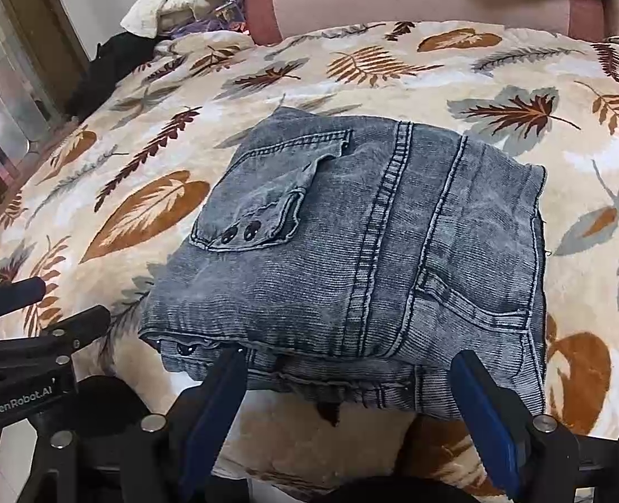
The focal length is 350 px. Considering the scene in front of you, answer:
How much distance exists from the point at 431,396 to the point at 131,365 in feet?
0.769

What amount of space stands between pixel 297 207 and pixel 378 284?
6.0cm

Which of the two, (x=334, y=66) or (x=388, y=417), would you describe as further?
(x=334, y=66)

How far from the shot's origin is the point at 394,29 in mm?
539

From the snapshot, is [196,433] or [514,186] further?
[514,186]

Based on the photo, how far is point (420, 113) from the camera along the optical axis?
1.113ft

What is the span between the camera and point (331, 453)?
0.178m

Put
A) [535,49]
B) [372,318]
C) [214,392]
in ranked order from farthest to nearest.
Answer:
[535,49] → [372,318] → [214,392]

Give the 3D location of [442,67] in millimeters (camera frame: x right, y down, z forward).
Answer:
(173, -252, 395)

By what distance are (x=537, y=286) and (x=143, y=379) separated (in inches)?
11.29

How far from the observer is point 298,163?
24.9 centimetres

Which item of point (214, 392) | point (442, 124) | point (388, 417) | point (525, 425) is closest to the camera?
point (525, 425)

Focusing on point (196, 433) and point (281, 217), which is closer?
point (196, 433)

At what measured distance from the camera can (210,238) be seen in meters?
0.236

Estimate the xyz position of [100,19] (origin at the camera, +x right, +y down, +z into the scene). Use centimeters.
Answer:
(-87.6, -93.2, 97.2)

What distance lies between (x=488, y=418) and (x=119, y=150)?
1.875ft

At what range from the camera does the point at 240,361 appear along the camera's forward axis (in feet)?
0.357

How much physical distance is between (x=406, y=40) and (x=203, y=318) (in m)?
0.552

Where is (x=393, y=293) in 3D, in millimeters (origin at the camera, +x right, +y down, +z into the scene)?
(41, 21, 166)

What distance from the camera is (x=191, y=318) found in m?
0.172

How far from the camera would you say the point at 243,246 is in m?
0.206

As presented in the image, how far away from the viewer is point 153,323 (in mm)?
190

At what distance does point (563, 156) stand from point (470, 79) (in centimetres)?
17.4
